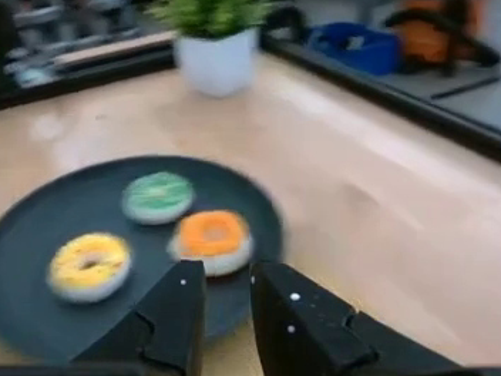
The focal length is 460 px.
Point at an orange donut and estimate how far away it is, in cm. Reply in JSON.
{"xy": [214, 232], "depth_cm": 28.4}
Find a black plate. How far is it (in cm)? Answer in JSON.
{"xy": [49, 326], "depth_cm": 25.7}
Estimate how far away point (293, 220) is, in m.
0.329
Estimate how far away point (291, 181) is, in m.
0.372
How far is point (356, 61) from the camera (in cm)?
246.4
